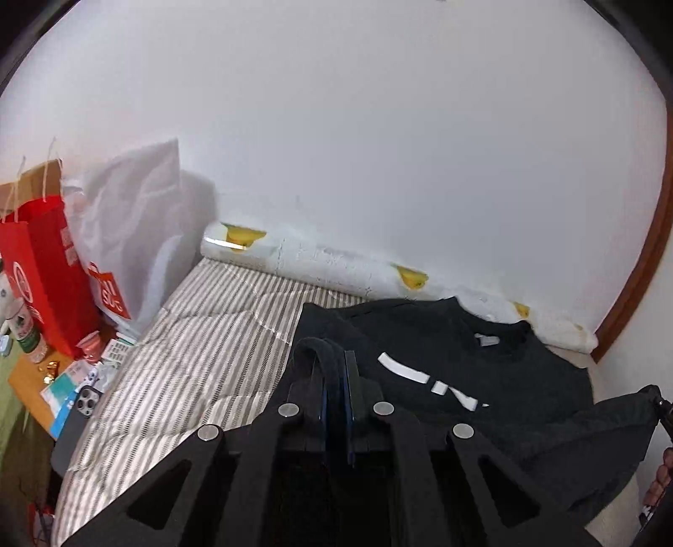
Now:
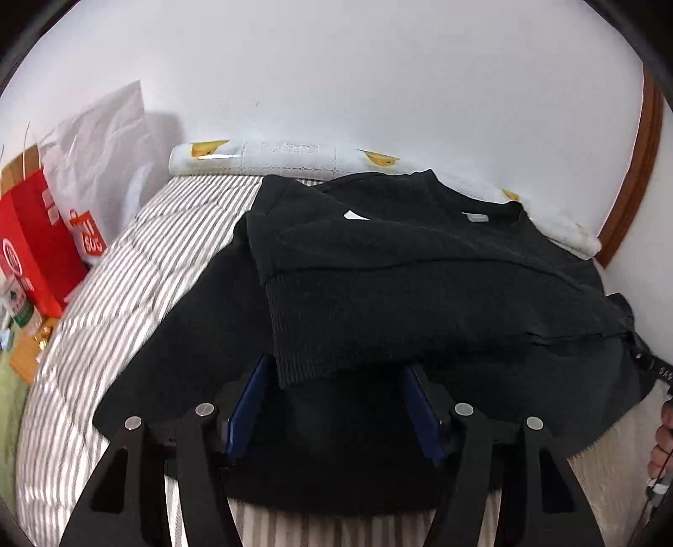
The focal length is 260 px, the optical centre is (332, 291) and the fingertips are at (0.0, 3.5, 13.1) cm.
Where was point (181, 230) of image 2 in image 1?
[218, 341]
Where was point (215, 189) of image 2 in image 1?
[250, 292]
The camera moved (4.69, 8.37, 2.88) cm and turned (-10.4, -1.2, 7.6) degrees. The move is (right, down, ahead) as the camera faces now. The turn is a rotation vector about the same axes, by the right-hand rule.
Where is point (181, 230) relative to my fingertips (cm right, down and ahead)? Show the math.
Match in image 1: (218, 341)
Lens distortion: too large to triangulate
Estimated depth ≈ 22.4 cm
Right of the camera ≈ -15.1 cm
Down from the camera ≈ -6.1 cm
Offset = (right, down, depth) − fingertips = (-15.1, -6.1, 22.4) − (0.0, 3.5, 13.1) = (-15.1, -9.6, 9.3) cm
Between the fingers? no
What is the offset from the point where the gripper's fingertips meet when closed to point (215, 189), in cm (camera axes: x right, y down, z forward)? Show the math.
Match in image 1: (250, 292)
Lens distortion: too large to triangulate
Estimated depth ≈ 28.5 cm
Right of the camera ≈ -14.7 cm
Down from the camera ≈ -12.7 cm
Offset = (right, down, depth) − fingertips = (-14.7, -12.7, 28.5) − (0.0, 3.5, 13.1) = (-14.7, -16.2, 15.4) cm
Between the fingers? no
